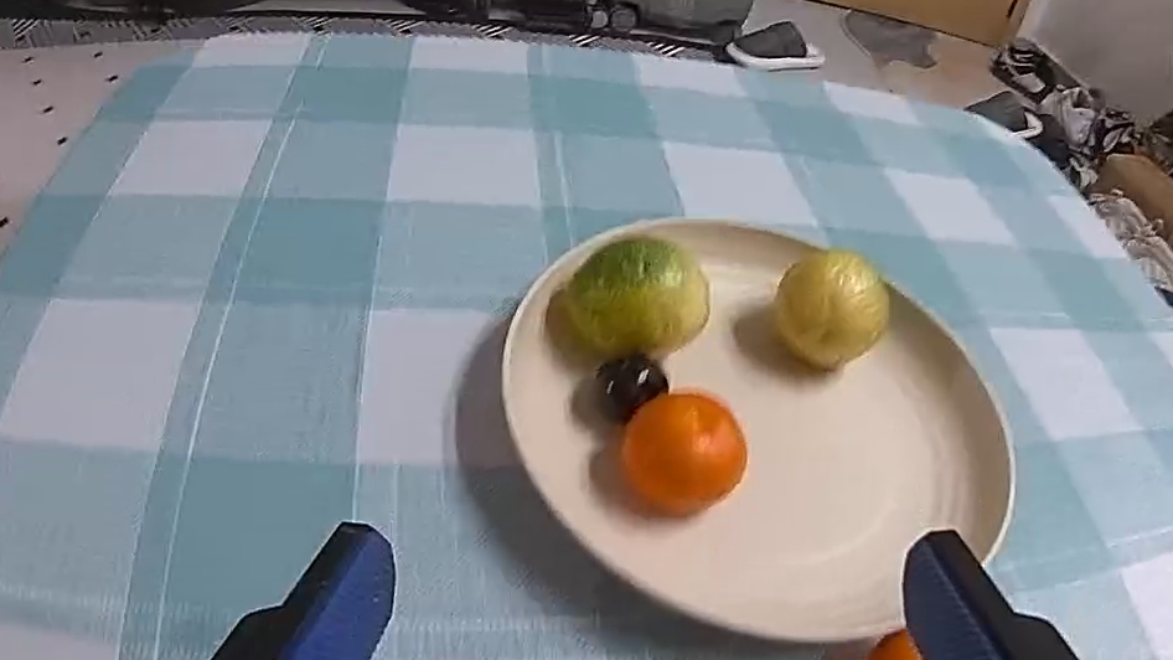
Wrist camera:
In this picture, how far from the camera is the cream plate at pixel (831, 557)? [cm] 25.5 centimeters
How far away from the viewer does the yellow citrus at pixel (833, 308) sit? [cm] 29.3 centimeters
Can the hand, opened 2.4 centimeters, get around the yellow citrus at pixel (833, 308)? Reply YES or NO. NO
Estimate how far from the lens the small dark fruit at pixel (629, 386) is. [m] 0.266 meters
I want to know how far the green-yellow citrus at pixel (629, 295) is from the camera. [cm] 27.2 centimeters
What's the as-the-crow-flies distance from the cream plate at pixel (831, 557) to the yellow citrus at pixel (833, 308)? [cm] 9.7 centimeters
